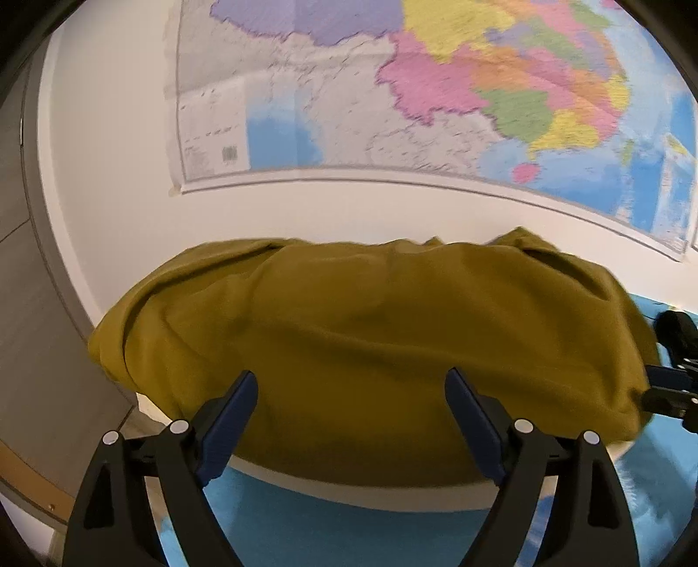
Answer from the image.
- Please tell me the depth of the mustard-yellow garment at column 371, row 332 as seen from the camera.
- Roughly 0.178m.
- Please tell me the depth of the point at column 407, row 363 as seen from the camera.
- Roughly 0.146m.
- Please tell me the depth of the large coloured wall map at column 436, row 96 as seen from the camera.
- Roughly 0.238m.
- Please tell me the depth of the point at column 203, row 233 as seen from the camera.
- Roughly 0.408m.
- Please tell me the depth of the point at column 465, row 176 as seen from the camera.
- Roughly 0.283m.
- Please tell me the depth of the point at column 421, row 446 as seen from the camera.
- Roughly 0.116m.
